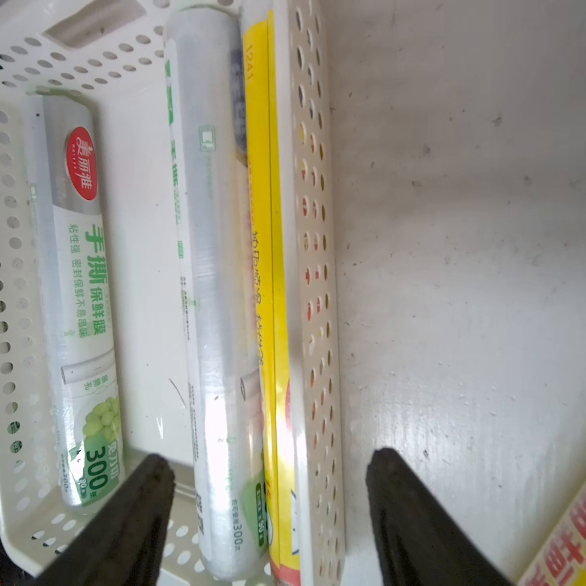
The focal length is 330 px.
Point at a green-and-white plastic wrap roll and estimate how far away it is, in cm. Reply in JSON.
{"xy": [202, 31], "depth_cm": 17.0}
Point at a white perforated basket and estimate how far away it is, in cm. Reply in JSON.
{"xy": [10, 59], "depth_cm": 21.7}
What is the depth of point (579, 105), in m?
0.141
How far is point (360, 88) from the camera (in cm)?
17.7
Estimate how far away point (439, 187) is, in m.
0.166
